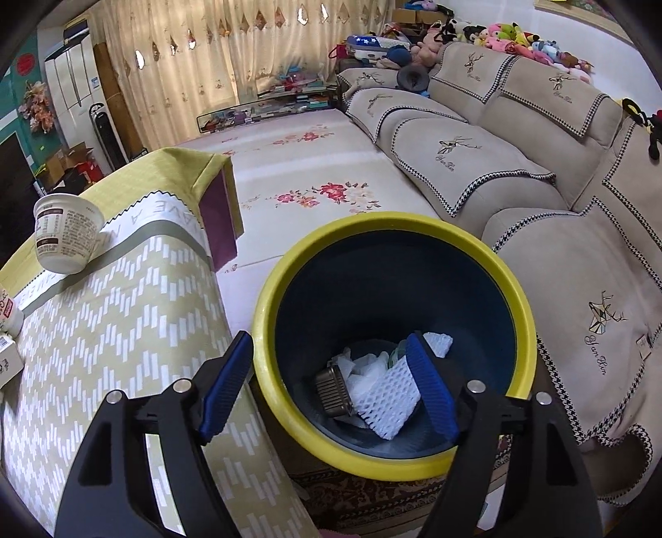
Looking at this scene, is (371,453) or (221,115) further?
(221,115)

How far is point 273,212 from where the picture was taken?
99.1cm

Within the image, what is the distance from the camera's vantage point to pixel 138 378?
107 millimetres

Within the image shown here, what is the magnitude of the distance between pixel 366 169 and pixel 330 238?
1.074 meters

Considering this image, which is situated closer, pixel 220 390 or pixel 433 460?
pixel 220 390

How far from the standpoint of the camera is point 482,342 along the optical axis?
0.213m

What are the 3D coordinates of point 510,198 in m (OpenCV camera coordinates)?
(0.553, -0.223, 0.608)

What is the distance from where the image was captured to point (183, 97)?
1752mm

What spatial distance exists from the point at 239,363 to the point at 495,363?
21.1 centimetres

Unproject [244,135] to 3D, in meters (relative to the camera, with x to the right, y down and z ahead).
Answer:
(-0.636, -1.028, 1.653)

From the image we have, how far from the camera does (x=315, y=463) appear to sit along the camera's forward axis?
59.2 centimetres

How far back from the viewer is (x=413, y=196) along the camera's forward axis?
1015mm

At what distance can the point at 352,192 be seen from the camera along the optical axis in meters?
1.054

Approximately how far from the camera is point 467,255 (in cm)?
22.1

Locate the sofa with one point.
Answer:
(579, 248)

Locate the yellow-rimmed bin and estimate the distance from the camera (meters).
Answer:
(513,286), 0.180 meters

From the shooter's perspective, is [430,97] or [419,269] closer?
[419,269]

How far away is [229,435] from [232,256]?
0.461 metres

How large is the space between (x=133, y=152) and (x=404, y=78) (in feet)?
8.183

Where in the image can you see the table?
(104, 331)
